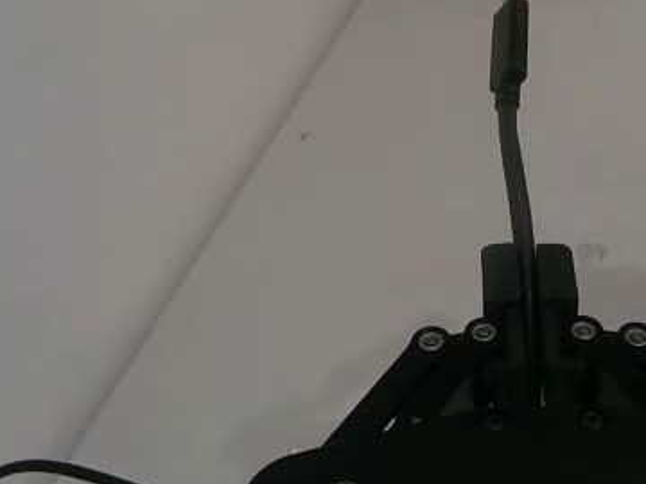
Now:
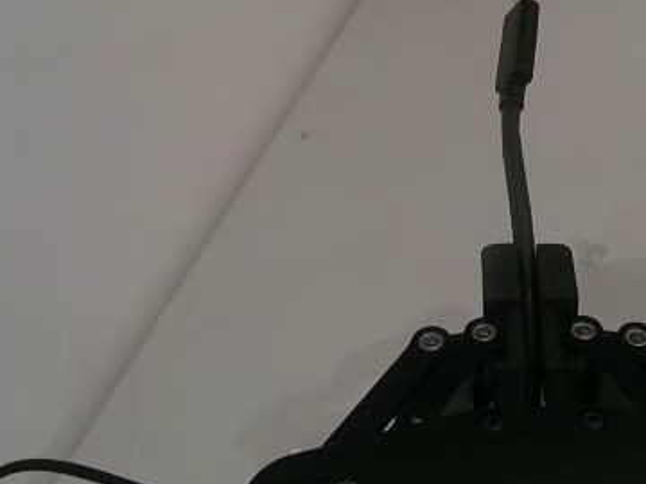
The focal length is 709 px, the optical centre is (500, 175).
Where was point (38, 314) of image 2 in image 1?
[37, 315]
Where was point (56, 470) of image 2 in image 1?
[55, 471]
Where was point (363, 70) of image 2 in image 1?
[362, 71]
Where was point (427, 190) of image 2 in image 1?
[426, 193]
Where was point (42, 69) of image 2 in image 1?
[40, 70]
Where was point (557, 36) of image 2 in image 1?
[555, 38]
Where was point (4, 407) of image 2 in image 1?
[3, 409]
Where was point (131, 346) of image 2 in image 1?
[130, 347]
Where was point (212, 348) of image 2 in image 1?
[210, 350]
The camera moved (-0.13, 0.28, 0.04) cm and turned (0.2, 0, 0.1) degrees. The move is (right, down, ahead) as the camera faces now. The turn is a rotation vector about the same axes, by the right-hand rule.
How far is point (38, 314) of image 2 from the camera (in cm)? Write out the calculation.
Same point in image 1: (37, 315)
Lens distortion: too large to triangulate
Depth by eye: about 45.1 cm
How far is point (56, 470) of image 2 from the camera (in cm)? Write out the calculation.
Same point in image 1: (55, 471)
Lens distortion: too large to triangulate
Depth by eye: about 41.2 cm
